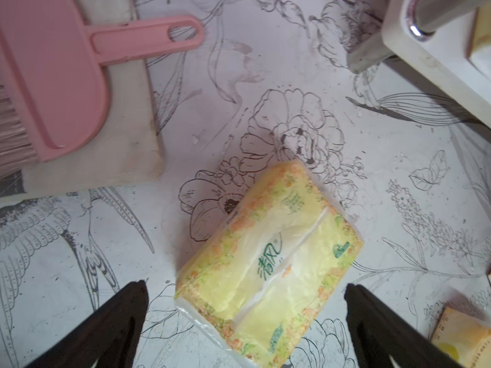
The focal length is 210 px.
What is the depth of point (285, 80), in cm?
19.9
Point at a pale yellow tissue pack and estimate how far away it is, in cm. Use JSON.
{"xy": [257, 283], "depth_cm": 14.8}
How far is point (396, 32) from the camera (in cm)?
16.0
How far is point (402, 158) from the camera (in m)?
0.241
